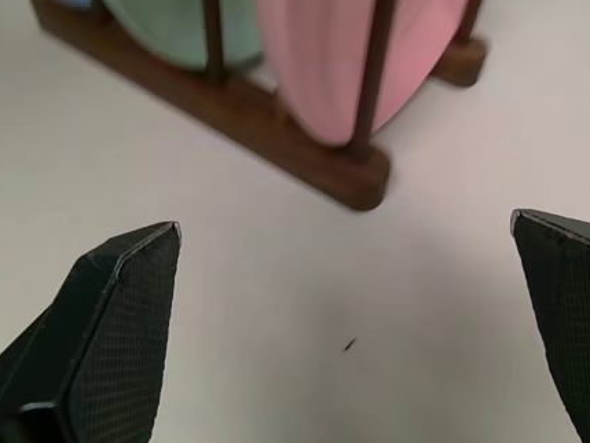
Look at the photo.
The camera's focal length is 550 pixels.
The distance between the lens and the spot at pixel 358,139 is 201 mm.
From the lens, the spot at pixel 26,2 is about 308 mm away.
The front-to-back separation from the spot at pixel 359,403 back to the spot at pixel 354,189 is 43 mm.
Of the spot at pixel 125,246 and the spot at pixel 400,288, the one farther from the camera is the spot at pixel 400,288.
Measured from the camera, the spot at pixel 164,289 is 92 mm away.
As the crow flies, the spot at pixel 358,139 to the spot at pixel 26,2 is 230 mm.
